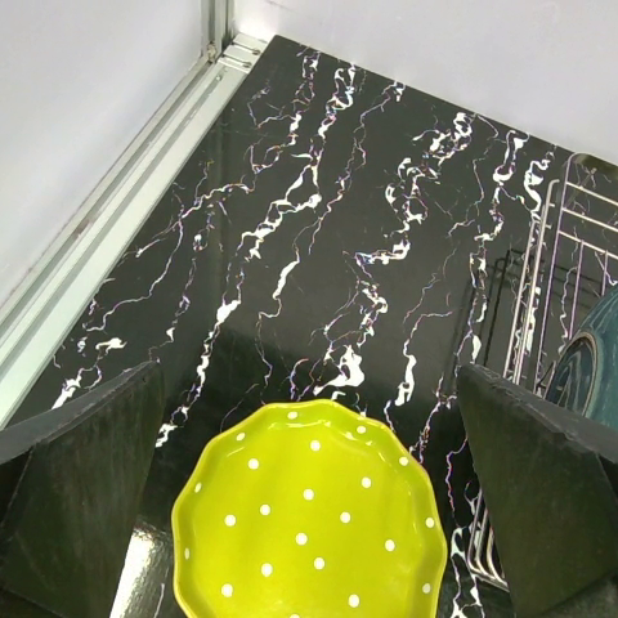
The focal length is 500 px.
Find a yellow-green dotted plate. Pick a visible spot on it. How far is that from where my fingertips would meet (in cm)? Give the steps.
Where the fingertips would meet: pixel (314, 379), depth: about 14.9 cm
Yellow-green dotted plate: pixel (303, 518), depth: about 36.4 cm
Ahead = object depth - fingertip depth = 36.4 - 14.9 = 21.5 cm
Right of the fingertips: about -1.1 cm
Down from the fingertips: about 13.0 cm
Total distance = sqrt(ahead^2 + right^2 + down^2) = sqrt(21.5^2 + (-1.1)^2 + 13.0^2) = 25.1 cm
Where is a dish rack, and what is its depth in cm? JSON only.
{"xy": [607, 222], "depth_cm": 60.5}
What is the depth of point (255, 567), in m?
0.341
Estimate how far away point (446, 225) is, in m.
0.555
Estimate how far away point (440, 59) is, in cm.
61.7
